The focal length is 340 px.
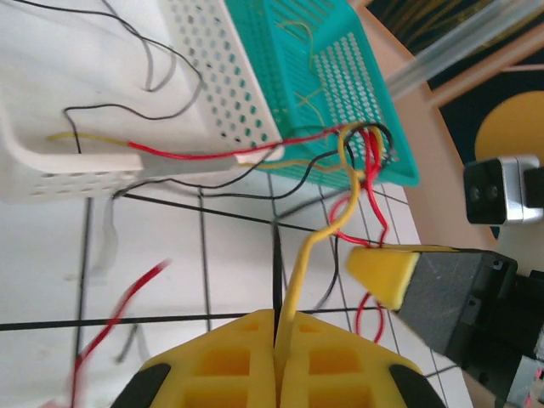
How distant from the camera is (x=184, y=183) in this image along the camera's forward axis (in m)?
0.320

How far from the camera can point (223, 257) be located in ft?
1.050

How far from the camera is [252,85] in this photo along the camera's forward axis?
319mm

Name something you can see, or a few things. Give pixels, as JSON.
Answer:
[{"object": "single yellow wire", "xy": [305, 244]}]

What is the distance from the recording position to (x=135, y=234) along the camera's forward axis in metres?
0.270

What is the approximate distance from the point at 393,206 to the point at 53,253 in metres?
0.554

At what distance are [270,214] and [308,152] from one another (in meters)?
0.093

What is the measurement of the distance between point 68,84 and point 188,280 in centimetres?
19.2

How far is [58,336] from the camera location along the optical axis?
8.24 inches

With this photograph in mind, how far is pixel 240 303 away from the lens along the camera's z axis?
0.313m

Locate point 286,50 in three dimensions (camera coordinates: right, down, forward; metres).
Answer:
(0.028, -0.265, 0.571)

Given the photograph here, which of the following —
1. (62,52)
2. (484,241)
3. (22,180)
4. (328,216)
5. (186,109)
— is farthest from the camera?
(484,241)

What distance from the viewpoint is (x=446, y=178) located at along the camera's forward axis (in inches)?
27.58

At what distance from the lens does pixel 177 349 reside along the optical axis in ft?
0.232

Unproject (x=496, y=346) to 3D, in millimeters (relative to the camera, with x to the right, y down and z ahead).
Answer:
(115, 71, 169)

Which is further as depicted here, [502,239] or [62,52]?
[62,52]

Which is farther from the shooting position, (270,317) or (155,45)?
(155,45)

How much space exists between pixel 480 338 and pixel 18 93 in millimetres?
343
